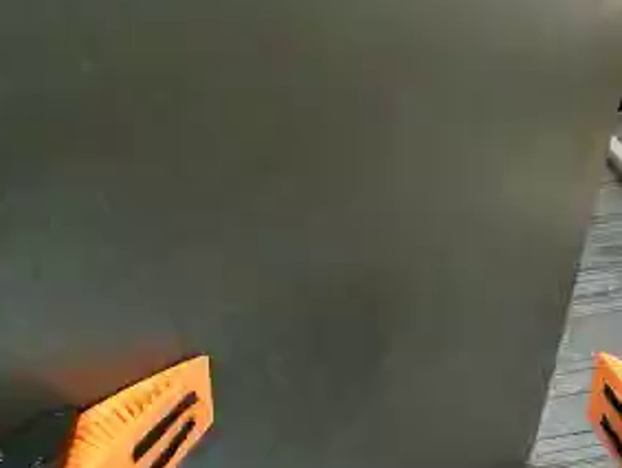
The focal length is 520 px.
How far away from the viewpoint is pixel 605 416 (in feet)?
0.498

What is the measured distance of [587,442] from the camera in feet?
3.120

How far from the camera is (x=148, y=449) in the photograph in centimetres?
16.2

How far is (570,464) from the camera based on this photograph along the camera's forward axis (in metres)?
0.926

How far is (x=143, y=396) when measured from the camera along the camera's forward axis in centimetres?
16.0
